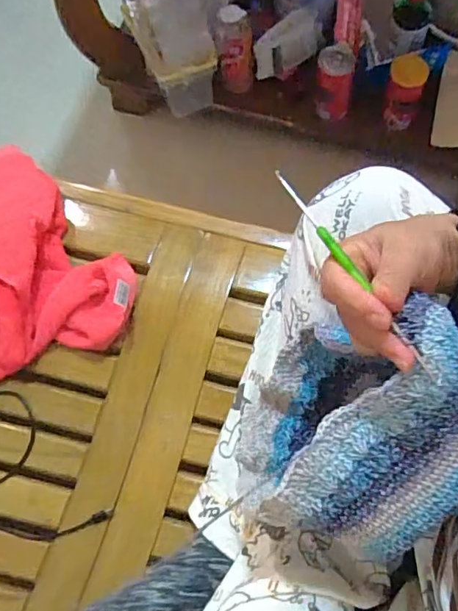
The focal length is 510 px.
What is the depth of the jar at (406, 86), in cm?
90.3
